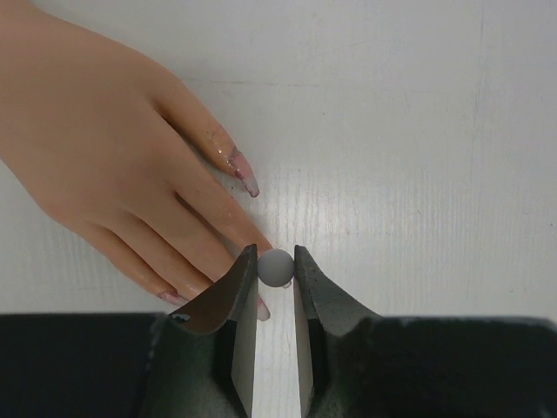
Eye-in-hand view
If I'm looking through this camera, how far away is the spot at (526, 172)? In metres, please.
0.227 m
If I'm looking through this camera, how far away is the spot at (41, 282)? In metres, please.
0.175 m
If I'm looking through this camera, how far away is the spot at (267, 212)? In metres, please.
0.195 m
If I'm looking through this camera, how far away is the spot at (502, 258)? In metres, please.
0.230 m
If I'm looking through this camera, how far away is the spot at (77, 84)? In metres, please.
0.140 m
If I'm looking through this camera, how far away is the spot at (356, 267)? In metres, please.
0.209 m
